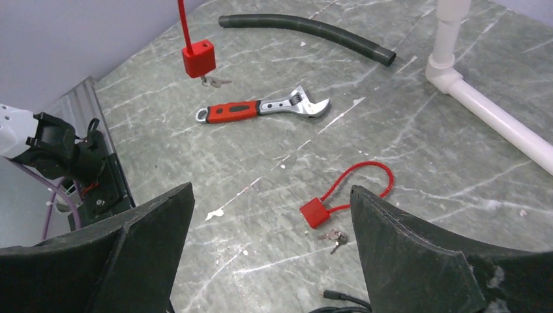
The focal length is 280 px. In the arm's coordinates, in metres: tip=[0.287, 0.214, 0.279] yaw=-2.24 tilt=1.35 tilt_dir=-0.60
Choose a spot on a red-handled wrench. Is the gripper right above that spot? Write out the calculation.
Red-handled wrench: pixel (261, 109)
Spot straight below the gripper: (335, 256)
Gap right in the picture ≈ -0.107 m
Gap up in the picture ≈ 0.248 m
Picture right, in the arm's axes = (cos(yaw), sin(yaw)) = (cos(-2.24), sin(-2.24)) = (-0.620, -0.784)
Picture up, in the arm's axes = (-sin(yaw), cos(yaw)) = (0.784, -0.620)
Move = gap right × picture right + gap up × picture up = -0.107 × (-0.620, -0.784) + 0.248 × (0.784, -0.620) = (0.261, -0.070) m
Goal = tip + move = (0.287, 0.214) + (0.261, -0.070) = (0.548, 0.144) m
Distance to move = √(0.261² + (-0.070)²) = 0.270 m
Lined up (within 0.02 m)? 0.270 ≥ 0.02, so no
